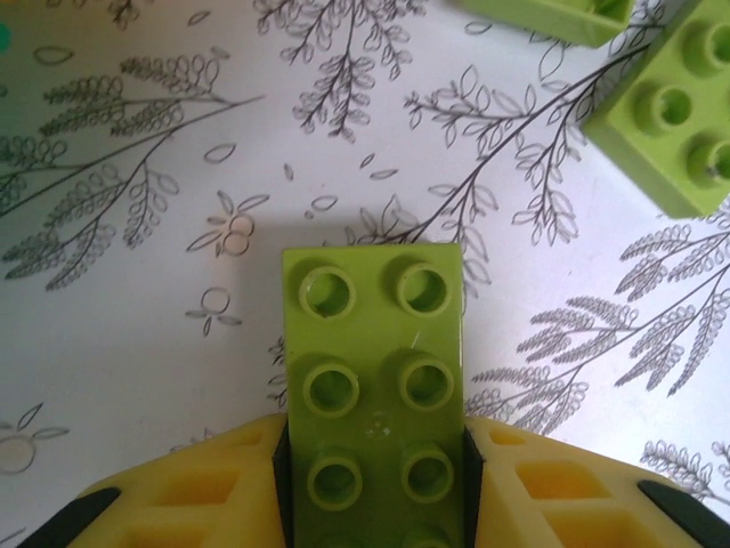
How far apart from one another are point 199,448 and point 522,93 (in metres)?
0.096

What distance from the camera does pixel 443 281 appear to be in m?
0.077

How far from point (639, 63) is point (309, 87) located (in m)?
0.071

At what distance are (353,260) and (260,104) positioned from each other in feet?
0.134

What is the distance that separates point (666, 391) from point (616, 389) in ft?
0.042

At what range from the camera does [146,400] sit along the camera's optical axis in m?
0.093

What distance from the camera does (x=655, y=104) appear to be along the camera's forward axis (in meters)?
0.086

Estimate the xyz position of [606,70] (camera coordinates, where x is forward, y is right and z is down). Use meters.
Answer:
(0.099, 0.053, -0.046)

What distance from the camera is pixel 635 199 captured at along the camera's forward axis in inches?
3.98

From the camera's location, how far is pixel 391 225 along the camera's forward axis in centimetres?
9.6

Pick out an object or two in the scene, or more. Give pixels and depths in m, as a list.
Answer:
- held brick [378,388]: 0.079 m
- lime lego [374,365]: 0.078 m

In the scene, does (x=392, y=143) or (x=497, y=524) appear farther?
(x=392, y=143)

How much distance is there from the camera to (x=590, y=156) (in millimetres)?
99

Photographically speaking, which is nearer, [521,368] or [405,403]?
[405,403]

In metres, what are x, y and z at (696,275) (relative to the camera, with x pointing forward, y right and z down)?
(0.104, 0.077, 0.000)

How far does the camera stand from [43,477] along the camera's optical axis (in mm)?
92

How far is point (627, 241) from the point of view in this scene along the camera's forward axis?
101 mm

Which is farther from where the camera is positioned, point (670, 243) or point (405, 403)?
point (670, 243)
